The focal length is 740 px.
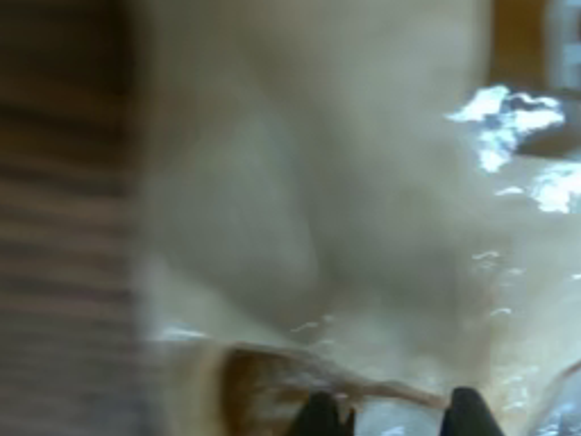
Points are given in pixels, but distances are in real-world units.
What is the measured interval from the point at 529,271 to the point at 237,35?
5.6 cm

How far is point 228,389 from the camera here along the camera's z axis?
11.9 cm

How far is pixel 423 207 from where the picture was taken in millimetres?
105

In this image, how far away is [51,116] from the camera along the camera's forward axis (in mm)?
111

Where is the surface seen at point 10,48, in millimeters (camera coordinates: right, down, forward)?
(-39, -24, 107)

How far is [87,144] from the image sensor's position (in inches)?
4.43

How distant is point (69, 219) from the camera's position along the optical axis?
117 millimetres

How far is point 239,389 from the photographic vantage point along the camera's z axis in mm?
118

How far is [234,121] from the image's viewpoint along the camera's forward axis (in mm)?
103

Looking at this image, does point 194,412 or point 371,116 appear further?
point 194,412

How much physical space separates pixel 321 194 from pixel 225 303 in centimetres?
2.3

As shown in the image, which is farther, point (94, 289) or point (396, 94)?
point (94, 289)

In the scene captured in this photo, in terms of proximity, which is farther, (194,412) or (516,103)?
(194,412)

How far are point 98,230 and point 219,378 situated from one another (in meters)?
0.029

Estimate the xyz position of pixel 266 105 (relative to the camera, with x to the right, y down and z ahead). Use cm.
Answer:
(-0.3, -1.5, 10.2)

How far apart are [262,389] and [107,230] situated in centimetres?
3.4

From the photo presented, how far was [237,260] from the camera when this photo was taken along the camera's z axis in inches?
4.35

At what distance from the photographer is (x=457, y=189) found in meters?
0.105

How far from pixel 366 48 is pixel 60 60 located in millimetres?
44

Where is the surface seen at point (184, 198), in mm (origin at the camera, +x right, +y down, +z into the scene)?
(-15, -3, 109)
